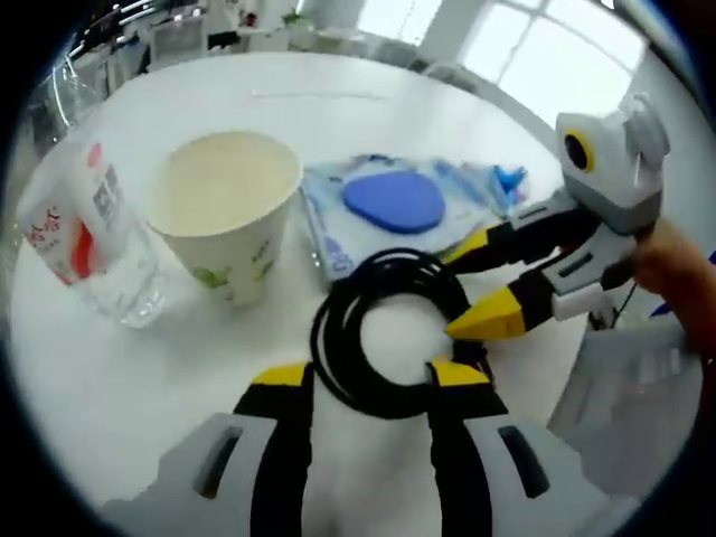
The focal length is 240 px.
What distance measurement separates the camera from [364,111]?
1.135 ft

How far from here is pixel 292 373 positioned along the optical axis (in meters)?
0.091

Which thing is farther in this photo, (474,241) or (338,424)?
(474,241)

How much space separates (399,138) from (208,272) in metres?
0.321

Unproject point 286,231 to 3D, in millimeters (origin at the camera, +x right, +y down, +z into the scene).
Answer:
(-59, -23, 169)

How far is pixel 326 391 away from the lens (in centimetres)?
11.7

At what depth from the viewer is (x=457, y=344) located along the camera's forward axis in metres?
0.148

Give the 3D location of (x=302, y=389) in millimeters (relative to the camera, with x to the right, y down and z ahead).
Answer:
(-25, 49, 80)

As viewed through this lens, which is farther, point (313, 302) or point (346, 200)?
point (346, 200)

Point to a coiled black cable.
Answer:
[327,341]

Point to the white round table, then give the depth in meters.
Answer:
(336, 112), 0.313 meters

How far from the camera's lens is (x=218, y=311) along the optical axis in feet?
0.398

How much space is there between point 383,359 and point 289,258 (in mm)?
90

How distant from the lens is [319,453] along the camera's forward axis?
0.095 m

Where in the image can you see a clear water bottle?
(84,241)

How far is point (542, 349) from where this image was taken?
0.179 m

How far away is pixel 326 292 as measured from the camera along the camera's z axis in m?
0.151

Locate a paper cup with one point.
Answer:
[224,213]

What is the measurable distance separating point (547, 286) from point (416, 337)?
0.090 metres

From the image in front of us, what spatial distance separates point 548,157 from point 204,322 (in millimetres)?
1518

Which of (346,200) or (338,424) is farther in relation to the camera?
(346,200)
